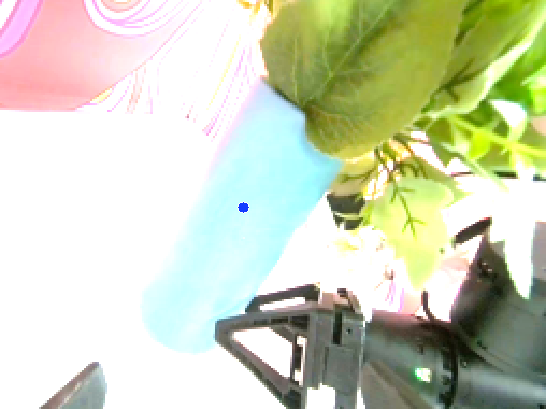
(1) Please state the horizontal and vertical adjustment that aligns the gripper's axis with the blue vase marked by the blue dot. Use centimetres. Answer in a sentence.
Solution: Slide 0.8 cm right and 2.1 cm up.
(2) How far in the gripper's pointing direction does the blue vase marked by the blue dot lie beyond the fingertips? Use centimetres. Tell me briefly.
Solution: Estimated 9.6 cm.
